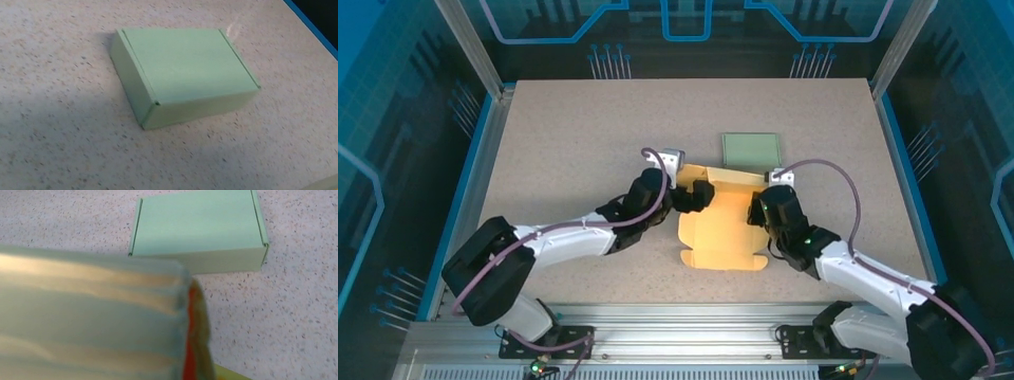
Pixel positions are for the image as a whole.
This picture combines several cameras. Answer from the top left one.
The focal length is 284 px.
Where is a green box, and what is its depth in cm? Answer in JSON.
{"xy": [184, 74], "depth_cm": 30.1}
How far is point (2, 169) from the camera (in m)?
0.220
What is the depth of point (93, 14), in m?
0.368
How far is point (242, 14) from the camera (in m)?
0.524
